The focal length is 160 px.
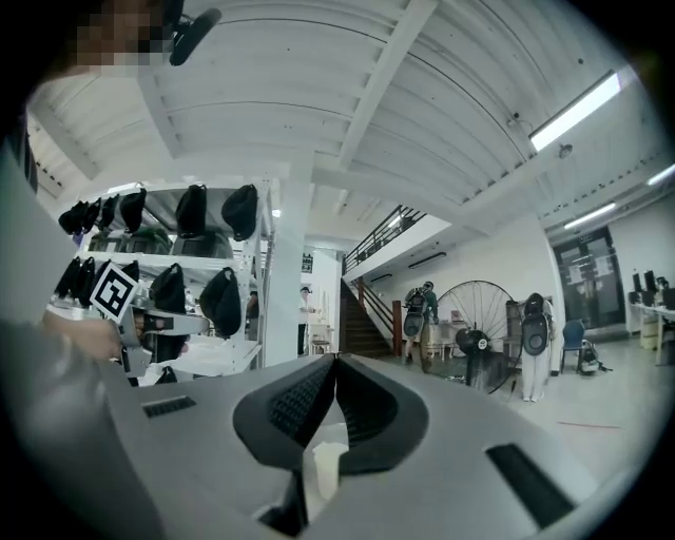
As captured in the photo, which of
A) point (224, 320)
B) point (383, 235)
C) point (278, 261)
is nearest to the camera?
point (224, 320)

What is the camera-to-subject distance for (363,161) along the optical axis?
158.5cm

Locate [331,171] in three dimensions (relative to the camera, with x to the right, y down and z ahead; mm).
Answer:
(-70, -1040, 1469)

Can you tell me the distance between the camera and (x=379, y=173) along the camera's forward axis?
65.09 inches

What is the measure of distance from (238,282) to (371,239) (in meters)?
5.366

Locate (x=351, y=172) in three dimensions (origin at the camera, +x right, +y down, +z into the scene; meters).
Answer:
(0.141, -1.065, 1.522)

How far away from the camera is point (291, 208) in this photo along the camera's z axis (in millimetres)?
1195

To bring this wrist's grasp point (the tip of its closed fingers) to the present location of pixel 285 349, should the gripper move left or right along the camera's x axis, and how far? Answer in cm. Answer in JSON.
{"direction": "left", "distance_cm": 34.5}

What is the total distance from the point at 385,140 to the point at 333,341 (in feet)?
10.593

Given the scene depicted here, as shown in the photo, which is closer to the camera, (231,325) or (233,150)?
(231,325)

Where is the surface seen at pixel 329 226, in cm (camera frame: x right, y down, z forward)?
(-44.8, -230.6, 772.8)

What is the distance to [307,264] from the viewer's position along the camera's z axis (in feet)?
25.175

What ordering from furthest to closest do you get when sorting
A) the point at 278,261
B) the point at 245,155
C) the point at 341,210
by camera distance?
1. the point at 341,210
2. the point at 245,155
3. the point at 278,261

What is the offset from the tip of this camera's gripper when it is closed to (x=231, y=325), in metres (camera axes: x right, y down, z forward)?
(-0.379, 0.138, 0.386)

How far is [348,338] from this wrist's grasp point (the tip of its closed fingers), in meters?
3.868

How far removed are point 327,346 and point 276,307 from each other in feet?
8.179

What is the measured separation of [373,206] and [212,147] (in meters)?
6.891

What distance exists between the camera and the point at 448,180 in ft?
5.541

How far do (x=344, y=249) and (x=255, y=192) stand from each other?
310.64 inches

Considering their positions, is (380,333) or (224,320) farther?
(380,333)

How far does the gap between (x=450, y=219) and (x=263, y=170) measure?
2664mm

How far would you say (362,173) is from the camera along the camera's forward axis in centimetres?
156.9

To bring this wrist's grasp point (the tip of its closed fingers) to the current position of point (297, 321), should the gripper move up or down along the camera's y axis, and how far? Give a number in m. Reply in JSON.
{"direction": "down", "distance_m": 0.279}

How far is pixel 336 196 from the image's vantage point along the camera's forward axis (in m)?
6.757

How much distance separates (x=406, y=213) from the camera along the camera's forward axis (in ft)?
12.459

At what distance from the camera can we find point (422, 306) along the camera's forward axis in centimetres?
249.3

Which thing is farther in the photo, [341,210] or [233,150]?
[341,210]
